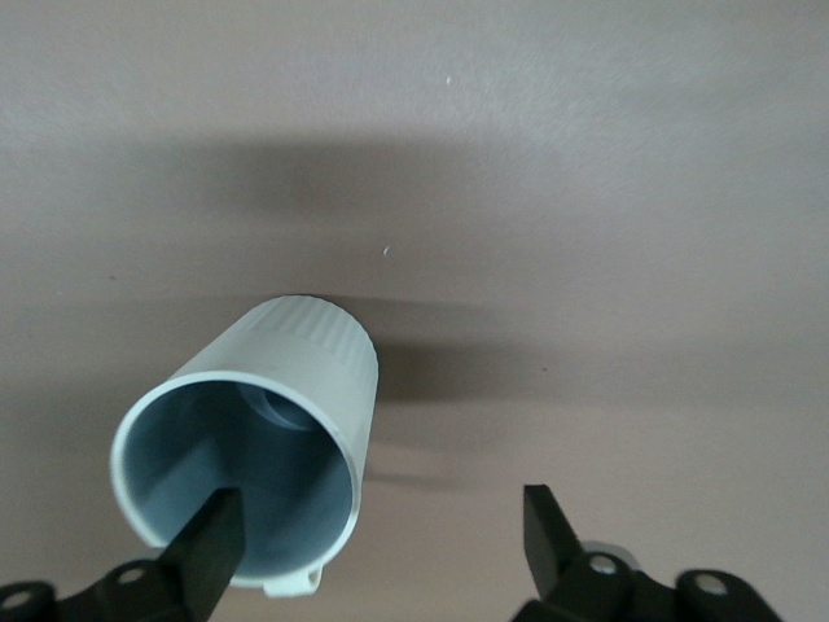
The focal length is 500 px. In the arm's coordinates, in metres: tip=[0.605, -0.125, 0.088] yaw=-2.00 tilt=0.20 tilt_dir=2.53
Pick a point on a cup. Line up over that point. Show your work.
Cup: at (312, 351)
Where the gripper would land: (400, 376)
Gap right in the image ≈ -0.028 m
Gap up in the image ≈ 0.037 m
Image right, in the arm's axes = (cos(yaw), sin(yaw)) = (cos(-2.00), sin(-2.00)) = (-0.416, -0.909)
Image up, in the arm's axes = (-sin(yaw), cos(yaw)) = (0.909, -0.416)
Move = gap right × image right + gap up × image up = -0.028 × (-0.416, -0.909) + 0.037 × (0.909, -0.416) = (0.045, 0.010) m
Target = tip + move = (0.605, -0.125) + (0.045, 0.010) = (0.650, -0.115) m
Distance to move = √(0.045² + 0.010²) = 0.046 m
Lined up before moving (within 0.02 m)? 0.046 ≥ 0.02, so no
